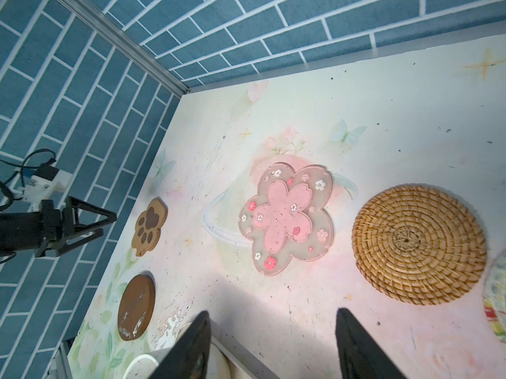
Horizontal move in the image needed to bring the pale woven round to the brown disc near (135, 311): left.
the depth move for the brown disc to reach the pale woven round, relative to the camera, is closer
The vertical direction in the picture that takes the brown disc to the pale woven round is up.
